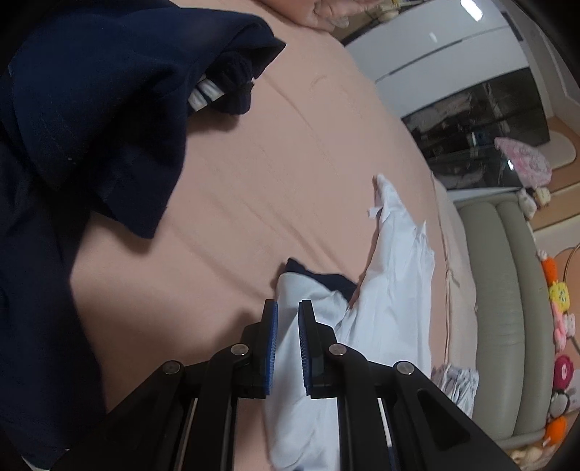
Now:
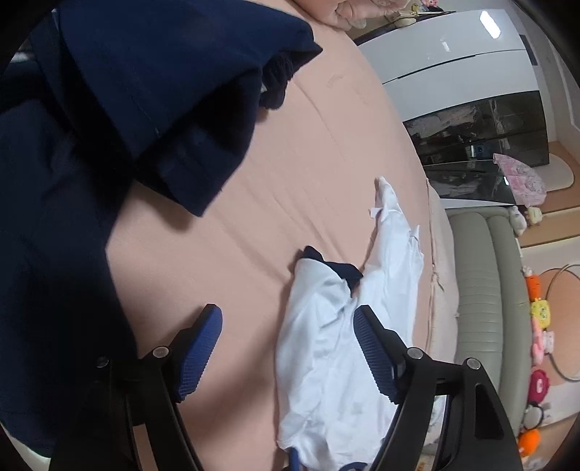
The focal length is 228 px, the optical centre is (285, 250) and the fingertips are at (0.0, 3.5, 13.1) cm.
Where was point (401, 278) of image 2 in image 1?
[410, 280]
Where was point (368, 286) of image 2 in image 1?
[368, 294]
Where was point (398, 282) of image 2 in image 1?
[407, 285]
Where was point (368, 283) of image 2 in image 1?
[368, 291]
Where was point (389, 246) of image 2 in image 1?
[393, 247]
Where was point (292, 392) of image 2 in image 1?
[281, 422]
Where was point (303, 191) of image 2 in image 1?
[285, 200]
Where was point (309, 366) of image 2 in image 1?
[299, 394]
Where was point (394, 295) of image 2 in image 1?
[403, 300]
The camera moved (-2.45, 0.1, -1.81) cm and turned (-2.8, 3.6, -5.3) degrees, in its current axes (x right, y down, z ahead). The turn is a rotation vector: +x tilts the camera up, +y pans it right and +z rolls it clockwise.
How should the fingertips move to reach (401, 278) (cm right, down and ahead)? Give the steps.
Same point in image 1: (410, 280)
Lens distortion: noticeable, but triangulation still works here
Corrected for the turn = (410, 280) rotated by (2.8, -3.6, 5.3) degrees = (389, 278)
Shift in x = 389 − 401 = -12 px
Pixels from centre = 389 − 285 = 104 px
Depth = (focal length × move right − pixels from centre × move ahead) ÷ shift = (228 × (-2.45) − 104 × (-1.81)) ÷ (-12) = (-558.6 − (-188.24)) ÷ (-12) = -370.36 ÷ (-12) = 30.9 cm
Right of the camera ≈ 17.5 cm
Down from the camera ≈ 4.3 cm
Offset = (right, down, depth) − fingertips = (17.5, 4.3, 30.9) − (0.0, 3.5, 13.1) = (17.5, 0.8, 17.8) cm
If I closed now, would that point be between the fingertips? no
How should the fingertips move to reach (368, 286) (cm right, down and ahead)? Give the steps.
Same point in image 1: (368, 294)
Lens distortion: small
Corrected for the turn = (368, 294) rotated by (2.8, -3.6, 5.3) degrees = (348, 288)
Shift in x = 348 − 368 = -20 px
Pixels from centre = 348 − 285 = 63 px
Depth = (focal length × move right − pixels from centre × move ahead) ÷ shift = (228 × (-2.45) − 63 × (-1.81)) ÷ (-20) = (-558.6 − (-114.03)) ÷ (-20) = -444.57 ÷ (-20) = 22.2 cm
Right of the camera ≈ 8.5 cm
Down from the camera ≈ 3.7 cm
Offset = (right, down, depth) − fingertips = (8.5, 3.7, 22.2) − (0.0, 3.5, 13.1) = (8.5, 0.2, 9.1) cm
If I closed now, would that point be between the fingertips? no
